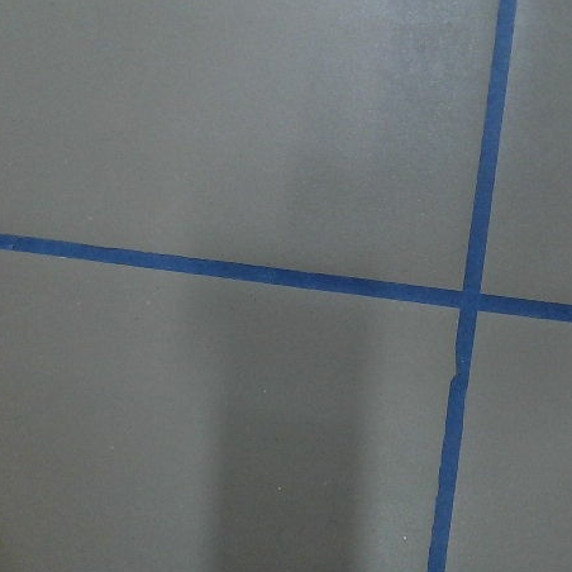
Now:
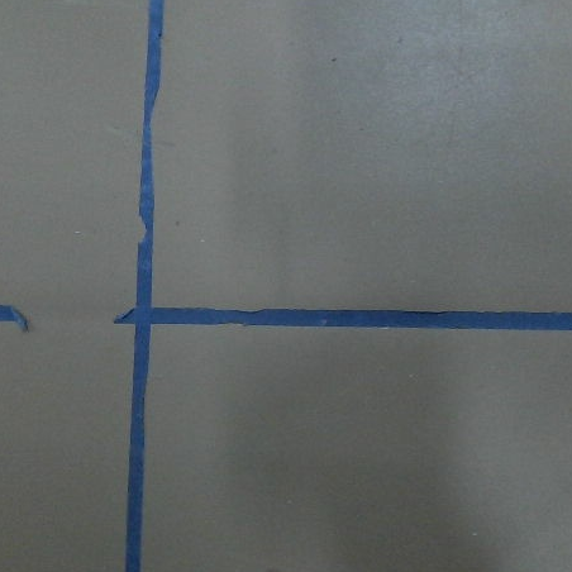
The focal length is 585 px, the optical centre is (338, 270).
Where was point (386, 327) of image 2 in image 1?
[64, 256]
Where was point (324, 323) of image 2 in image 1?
[11, 247]
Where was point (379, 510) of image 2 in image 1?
[36, 418]
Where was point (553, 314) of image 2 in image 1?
[205, 261]
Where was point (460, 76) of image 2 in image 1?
[158, 34]
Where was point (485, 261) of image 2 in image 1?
[155, 207]
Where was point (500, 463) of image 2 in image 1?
[143, 388]
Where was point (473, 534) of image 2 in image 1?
[112, 447]
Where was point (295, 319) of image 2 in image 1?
out of view
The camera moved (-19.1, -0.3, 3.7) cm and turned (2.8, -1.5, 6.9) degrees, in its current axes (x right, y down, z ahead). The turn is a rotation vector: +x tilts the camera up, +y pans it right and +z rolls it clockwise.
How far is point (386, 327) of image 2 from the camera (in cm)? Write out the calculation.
Match in image 1: (64, 256)
Lens distortion: small
With the camera's turn undone = (64, 256) rotated by (-2.8, 1.5, -6.9) degrees = (84, 316)
Disparity in x = 84 - 386 = -302 px
Pixels from centre = 84 - 338 = -254 px
Depth = (focal length · move right - pixels from centre · move ahead) / disparity = (585 · (-19.1) - (-254) · 3.7) / (-302) = (-11173.5 - (-939.8)) / (-302) = -10233.7 / (-302) = 33.9 cm
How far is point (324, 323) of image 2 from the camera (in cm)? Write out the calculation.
Match in image 1: (11, 247)
Lens distortion: small
With the camera's turn undone = (11, 247) rotated by (-2.8, 1.5, -6.9) degrees = (32, 314)
Disparity in x = 32 - 324 = -292 px
Pixels from centre = 32 - 338 = -306 px
Depth = (focal length · move right - pixels from centre · move ahead) / disparity = (585 · (-19.1) - (-306) · 3.7) / (-292) = (-11173.5 - (-1132.2)) / (-292) = -10041.3 / (-292) = 34.4 cm
